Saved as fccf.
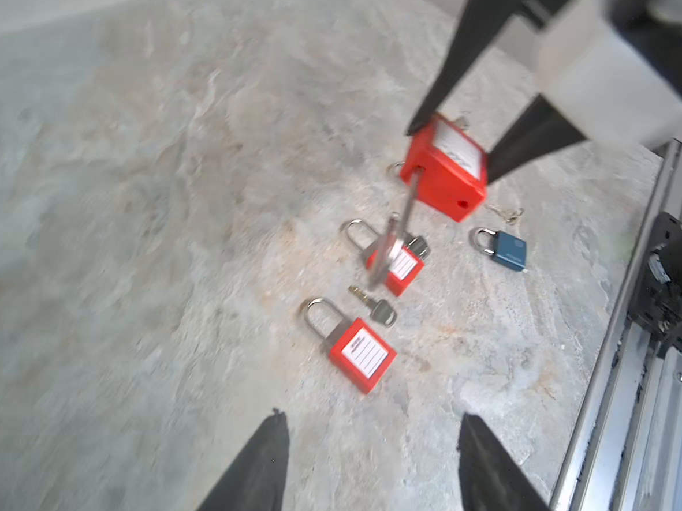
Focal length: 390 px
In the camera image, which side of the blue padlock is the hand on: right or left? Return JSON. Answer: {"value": "left"}
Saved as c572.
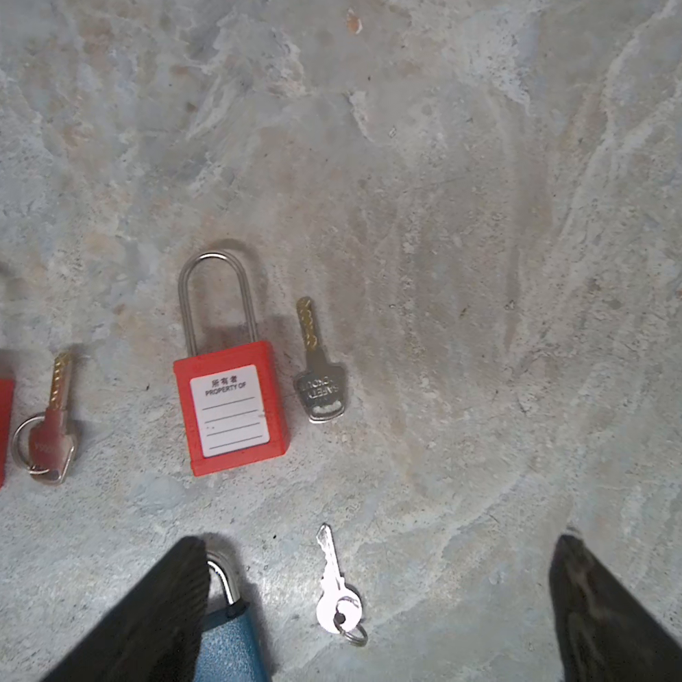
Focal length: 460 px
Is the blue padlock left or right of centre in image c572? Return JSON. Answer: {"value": "left"}
